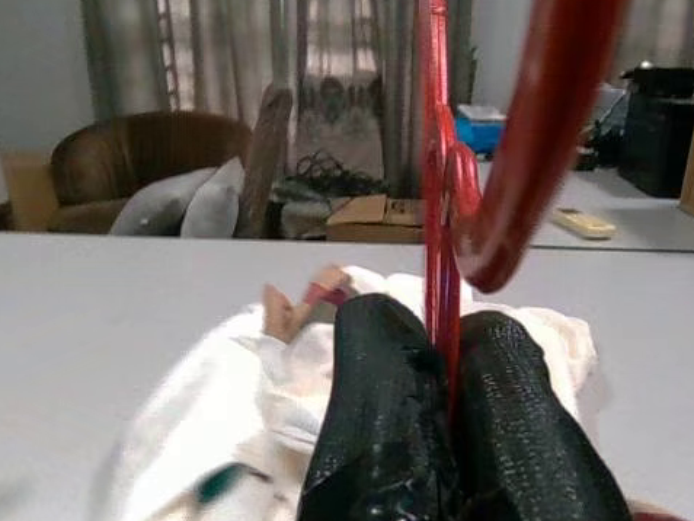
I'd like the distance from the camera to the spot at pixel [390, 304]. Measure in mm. 86 millimeters
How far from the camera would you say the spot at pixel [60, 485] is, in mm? 370 millimeters
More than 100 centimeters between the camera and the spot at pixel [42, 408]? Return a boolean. false
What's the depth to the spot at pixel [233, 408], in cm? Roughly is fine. 32 centimeters
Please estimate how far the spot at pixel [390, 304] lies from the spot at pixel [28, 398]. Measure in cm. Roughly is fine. 46 centimeters
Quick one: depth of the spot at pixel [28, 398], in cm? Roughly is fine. 47 centimeters
